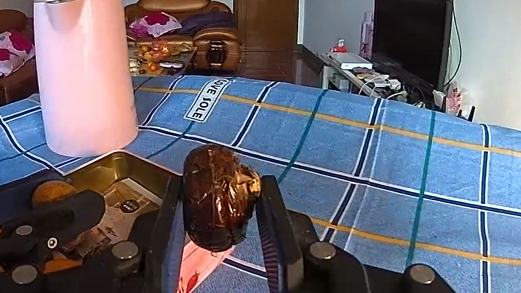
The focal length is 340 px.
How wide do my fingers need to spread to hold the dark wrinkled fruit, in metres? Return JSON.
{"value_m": 0.024}
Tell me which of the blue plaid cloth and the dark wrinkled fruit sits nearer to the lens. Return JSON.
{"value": "dark wrinkled fruit"}
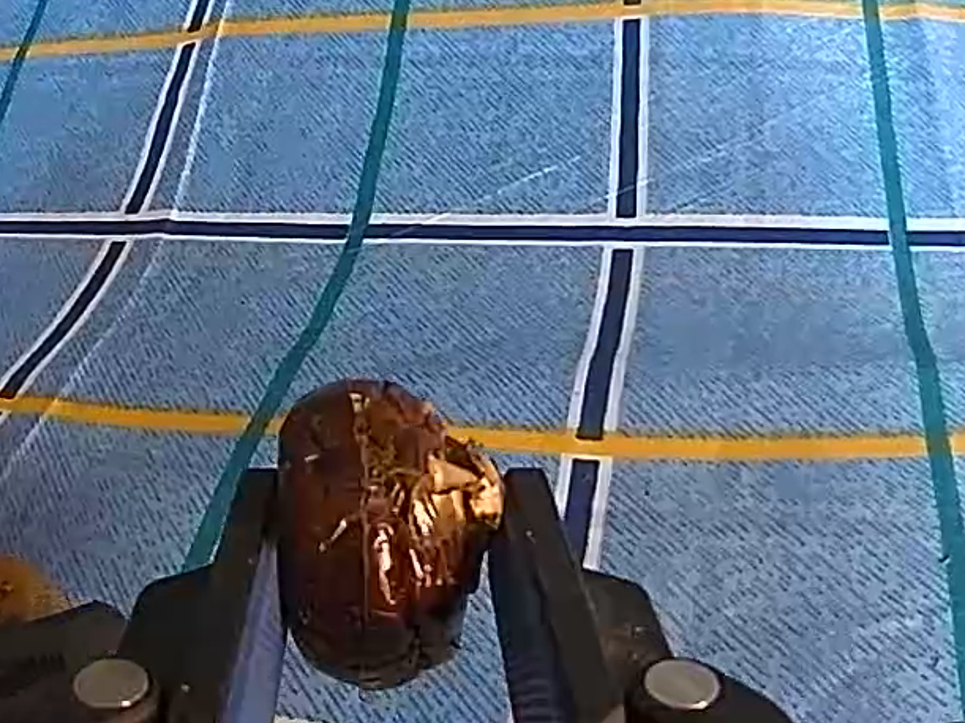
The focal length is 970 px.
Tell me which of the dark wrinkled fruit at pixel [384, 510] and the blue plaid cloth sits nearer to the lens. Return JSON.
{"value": "dark wrinkled fruit"}
